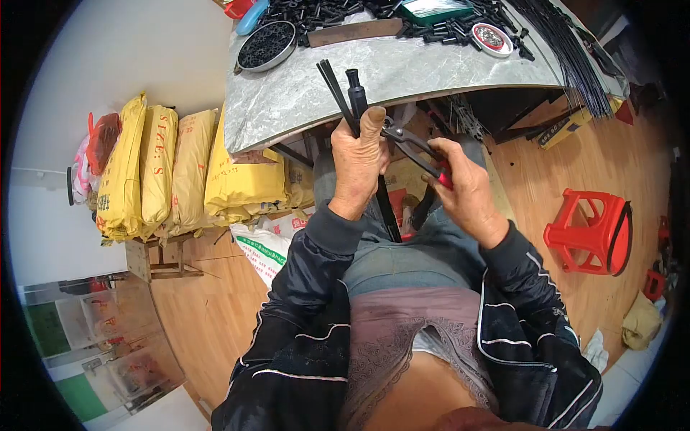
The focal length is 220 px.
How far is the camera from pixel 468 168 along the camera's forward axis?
22.8 centimetres

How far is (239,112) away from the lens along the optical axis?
14.69 inches

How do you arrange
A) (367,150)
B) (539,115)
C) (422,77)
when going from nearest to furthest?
(367,150)
(422,77)
(539,115)

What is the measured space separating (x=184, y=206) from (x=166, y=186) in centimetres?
13.3

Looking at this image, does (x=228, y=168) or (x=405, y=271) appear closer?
(x=405, y=271)

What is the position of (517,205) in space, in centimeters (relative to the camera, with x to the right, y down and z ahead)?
(94.5, -4.4, 97.7)

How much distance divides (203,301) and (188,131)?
131.3cm

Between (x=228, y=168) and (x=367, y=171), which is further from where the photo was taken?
(x=228, y=168)

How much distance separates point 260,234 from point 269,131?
91.5 centimetres

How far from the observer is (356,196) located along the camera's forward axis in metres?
0.255

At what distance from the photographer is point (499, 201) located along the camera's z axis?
0.979 m

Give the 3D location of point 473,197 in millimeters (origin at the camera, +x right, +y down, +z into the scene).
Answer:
(146, -19, 229)

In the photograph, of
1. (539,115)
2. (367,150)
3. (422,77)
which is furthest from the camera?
(539,115)

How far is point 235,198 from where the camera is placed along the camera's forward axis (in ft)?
2.937

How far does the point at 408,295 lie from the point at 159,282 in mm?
2682

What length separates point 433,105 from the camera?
1026mm

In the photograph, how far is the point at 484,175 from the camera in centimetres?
24.0

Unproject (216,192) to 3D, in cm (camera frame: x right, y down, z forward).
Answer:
(-60.5, -9.4, 87.9)

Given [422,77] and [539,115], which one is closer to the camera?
[422,77]

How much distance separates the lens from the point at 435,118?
1.033 m

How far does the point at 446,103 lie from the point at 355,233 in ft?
3.573

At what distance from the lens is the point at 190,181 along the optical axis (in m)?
0.845

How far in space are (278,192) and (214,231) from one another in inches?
34.16
